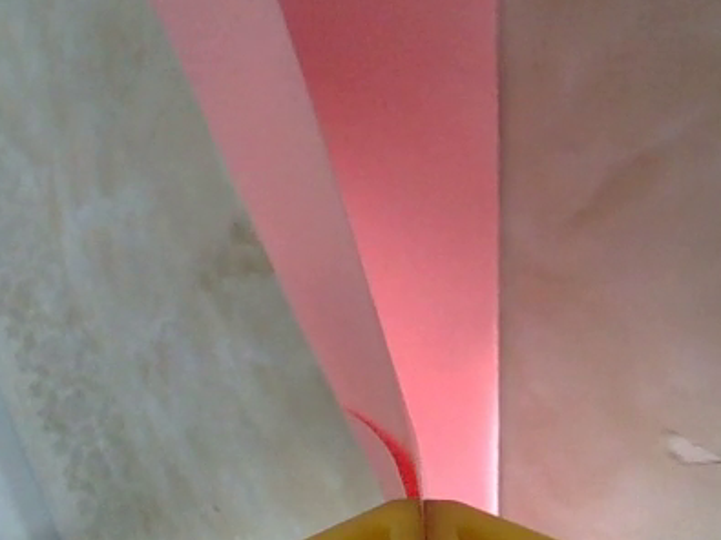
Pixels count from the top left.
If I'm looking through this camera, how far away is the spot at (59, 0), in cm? 27.5 cm
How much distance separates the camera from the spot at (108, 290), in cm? 33.1 cm
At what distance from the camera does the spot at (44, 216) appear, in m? 0.373 m
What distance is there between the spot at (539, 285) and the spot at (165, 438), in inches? 9.5 in
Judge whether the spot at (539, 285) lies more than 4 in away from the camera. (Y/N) Y
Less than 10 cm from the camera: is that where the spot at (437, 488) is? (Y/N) N
